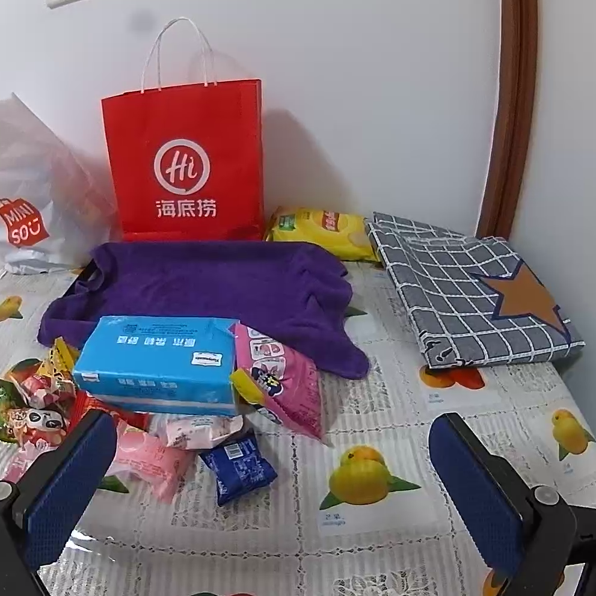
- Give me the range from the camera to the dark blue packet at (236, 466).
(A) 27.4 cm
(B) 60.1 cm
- (A)
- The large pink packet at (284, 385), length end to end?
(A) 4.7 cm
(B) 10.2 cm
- (B)
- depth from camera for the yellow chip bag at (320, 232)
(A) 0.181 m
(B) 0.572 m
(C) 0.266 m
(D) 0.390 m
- (B)
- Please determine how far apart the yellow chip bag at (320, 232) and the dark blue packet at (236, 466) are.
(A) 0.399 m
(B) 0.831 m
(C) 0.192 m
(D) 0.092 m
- (A)
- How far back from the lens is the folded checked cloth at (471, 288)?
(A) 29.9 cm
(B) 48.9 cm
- (B)
